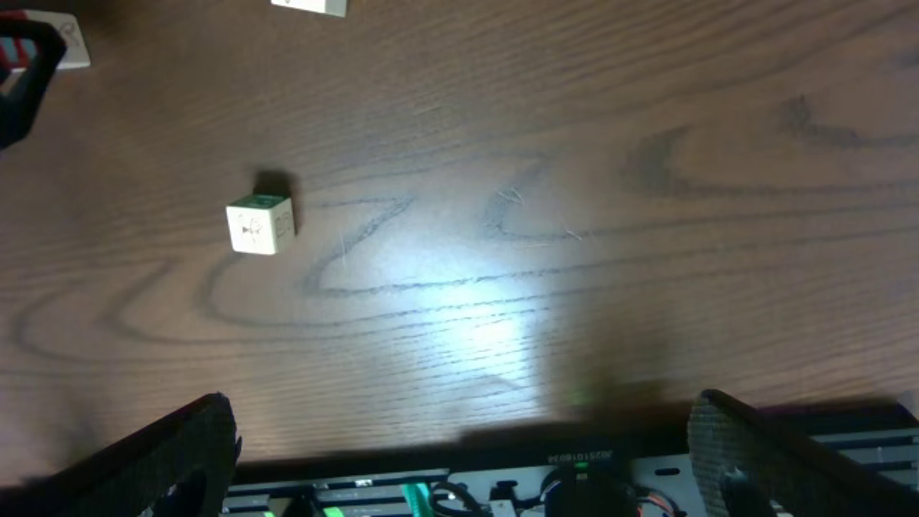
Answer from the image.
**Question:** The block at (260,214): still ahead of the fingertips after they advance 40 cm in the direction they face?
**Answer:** no

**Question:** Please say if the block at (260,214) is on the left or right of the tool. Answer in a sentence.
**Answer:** From the hand's current position, the block at (260,214) is to the left.

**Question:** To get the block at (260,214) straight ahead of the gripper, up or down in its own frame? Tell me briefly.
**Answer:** It's down.

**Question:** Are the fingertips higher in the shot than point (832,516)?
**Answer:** Yes.

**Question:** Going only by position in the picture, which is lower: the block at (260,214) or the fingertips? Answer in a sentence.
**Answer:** In the picture, the fingertips appear lower than the block at (260,214).

